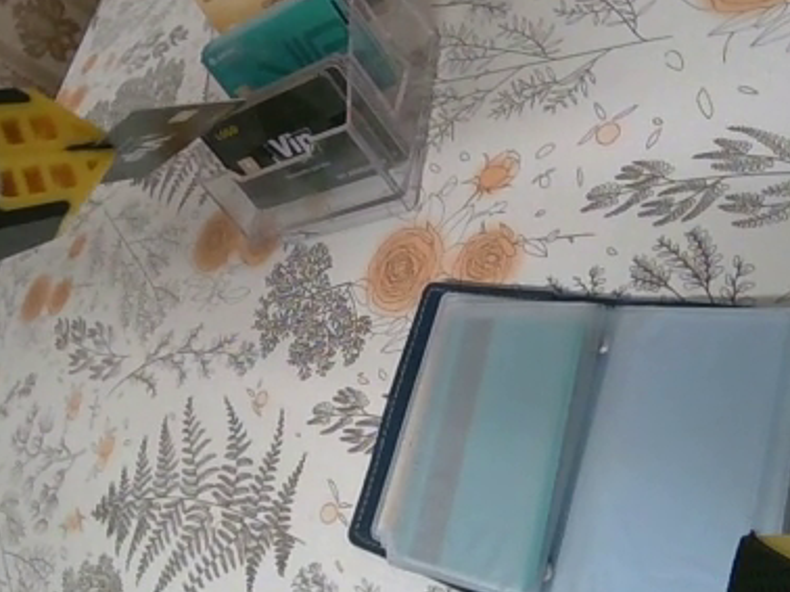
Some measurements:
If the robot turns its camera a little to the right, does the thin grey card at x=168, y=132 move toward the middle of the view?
no
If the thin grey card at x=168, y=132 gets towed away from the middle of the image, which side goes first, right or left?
left
